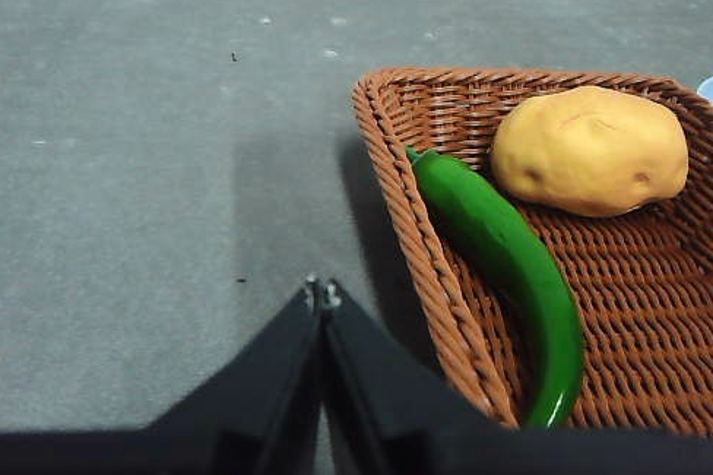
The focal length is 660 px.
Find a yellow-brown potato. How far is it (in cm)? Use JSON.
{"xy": [585, 151], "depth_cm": 31.1}
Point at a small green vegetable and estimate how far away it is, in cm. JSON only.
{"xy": [481, 224], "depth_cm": 29.2}
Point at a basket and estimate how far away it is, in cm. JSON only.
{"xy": [672, 279], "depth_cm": 31.3}
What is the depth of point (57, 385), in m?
0.249
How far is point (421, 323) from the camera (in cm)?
29.0
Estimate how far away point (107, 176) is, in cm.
36.3
